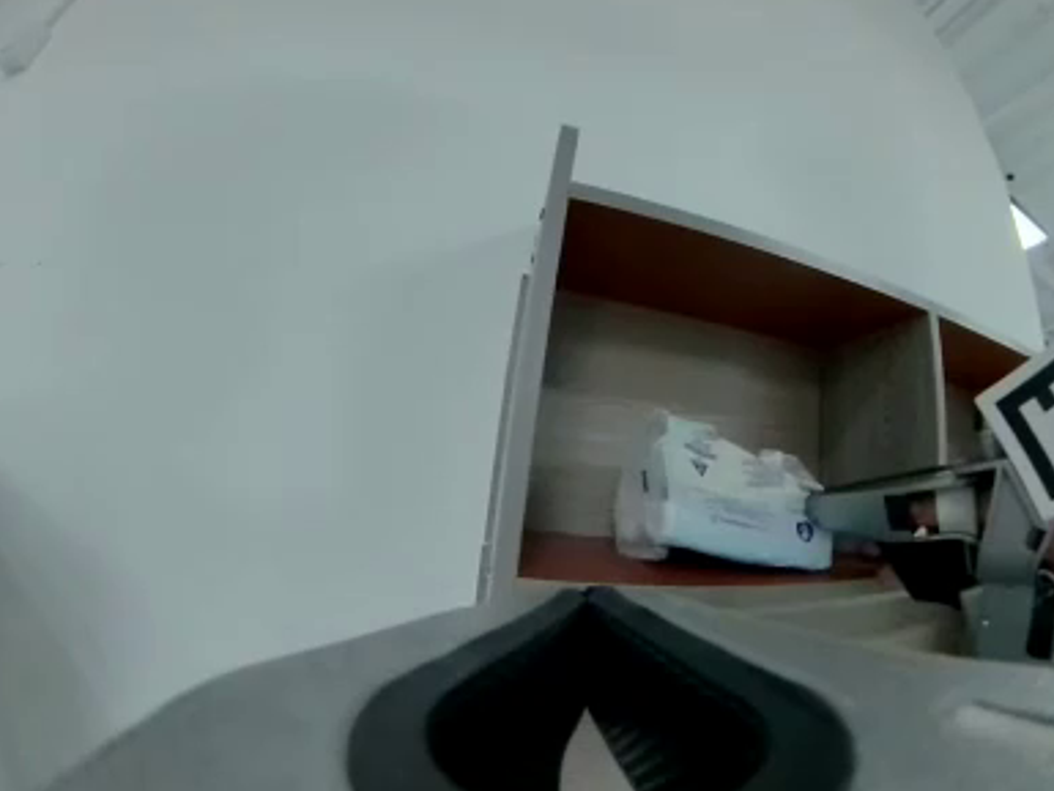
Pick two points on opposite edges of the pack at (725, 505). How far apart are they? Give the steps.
True size ≈ 7.0 cm
Edges: (722, 556), (730, 441)
Apparent size = √((730 - 722)² + (556 - 441)²) = 115 px
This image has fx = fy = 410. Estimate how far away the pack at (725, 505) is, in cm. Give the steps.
Distance from the camera = focal length × true size / apparent size = 410 × 7.0 / 115 = 25.0 cm
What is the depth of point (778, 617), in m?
0.342
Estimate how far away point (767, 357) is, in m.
0.388
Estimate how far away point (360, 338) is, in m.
0.310
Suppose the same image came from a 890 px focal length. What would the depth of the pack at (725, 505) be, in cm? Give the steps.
Distance from the camera = focal length × true size / apparent size = 890 × 7.0 / 115 = 54.2 cm
